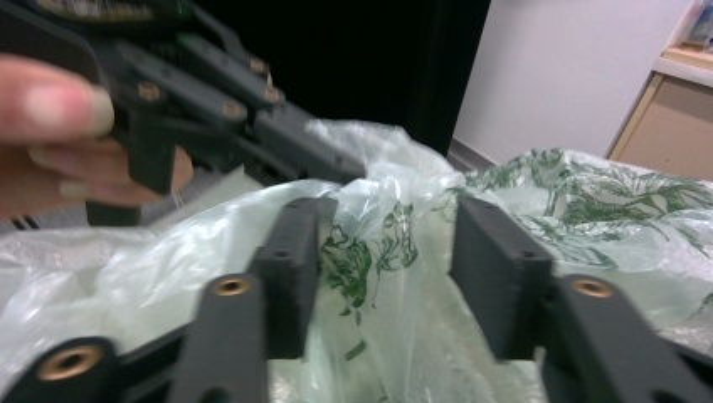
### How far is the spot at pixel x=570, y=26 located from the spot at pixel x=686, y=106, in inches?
18.6in.

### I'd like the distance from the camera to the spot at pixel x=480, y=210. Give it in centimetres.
9.2cm.

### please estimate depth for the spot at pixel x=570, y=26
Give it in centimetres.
133.7cm.

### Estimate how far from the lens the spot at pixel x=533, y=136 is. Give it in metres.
1.605m.

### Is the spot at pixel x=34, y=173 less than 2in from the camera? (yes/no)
No.

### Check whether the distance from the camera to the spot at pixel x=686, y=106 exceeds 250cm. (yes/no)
No.

